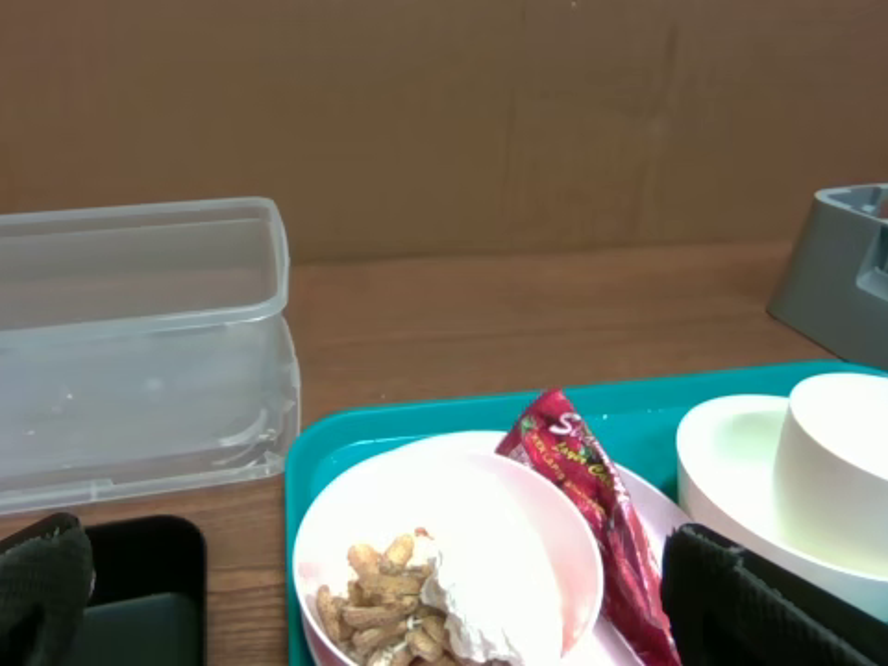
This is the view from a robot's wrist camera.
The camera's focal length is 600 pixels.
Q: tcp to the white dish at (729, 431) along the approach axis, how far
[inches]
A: 7.6 in.
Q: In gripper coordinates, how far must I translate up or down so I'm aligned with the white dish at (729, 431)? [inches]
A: 4.5 in down.
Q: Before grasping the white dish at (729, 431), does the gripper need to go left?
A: No.
